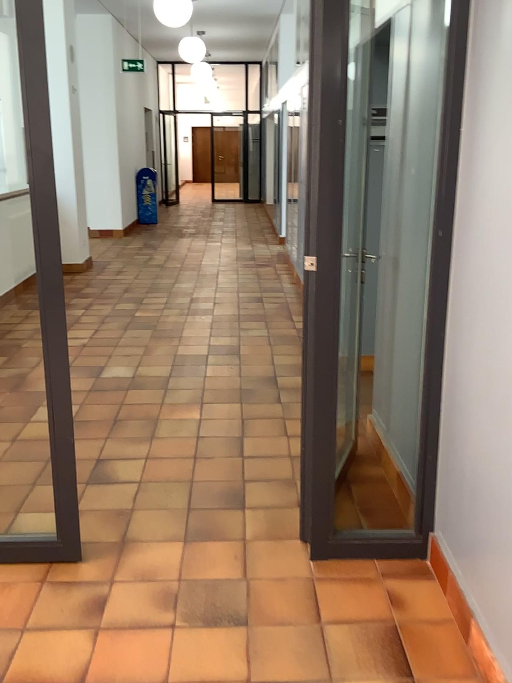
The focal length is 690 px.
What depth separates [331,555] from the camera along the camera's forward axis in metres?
2.71

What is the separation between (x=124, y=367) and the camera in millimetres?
4922

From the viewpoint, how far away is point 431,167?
2.78 meters

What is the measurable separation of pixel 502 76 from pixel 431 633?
1.75 metres

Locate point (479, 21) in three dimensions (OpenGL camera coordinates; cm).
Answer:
(69, 98, -209)

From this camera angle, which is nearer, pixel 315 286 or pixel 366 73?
pixel 315 286

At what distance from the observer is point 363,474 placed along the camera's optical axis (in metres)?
3.18

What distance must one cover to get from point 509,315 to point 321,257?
2.66 feet

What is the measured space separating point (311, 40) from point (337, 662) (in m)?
2.01

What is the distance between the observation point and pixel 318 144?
2.41 meters

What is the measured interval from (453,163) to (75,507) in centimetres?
192

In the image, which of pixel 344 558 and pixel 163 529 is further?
pixel 163 529

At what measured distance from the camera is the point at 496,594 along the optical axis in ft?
6.59

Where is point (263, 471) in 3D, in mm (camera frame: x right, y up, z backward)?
(36, -639, -3429)

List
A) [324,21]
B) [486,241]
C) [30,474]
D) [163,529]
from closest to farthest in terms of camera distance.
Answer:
[486,241] → [324,21] → [163,529] → [30,474]

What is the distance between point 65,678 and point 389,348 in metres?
1.95

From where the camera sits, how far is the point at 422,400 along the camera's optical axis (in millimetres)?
2754

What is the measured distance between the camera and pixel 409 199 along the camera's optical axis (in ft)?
9.52

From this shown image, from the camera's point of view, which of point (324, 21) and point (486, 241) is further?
point (324, 21)

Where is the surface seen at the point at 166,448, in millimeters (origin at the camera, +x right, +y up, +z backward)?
(-474, -565, -3664)

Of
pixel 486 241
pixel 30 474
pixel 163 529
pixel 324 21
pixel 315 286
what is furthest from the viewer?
pixel 30 474

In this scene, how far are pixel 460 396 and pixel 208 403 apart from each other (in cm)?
218

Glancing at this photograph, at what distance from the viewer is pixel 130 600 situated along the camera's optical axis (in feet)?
8.08
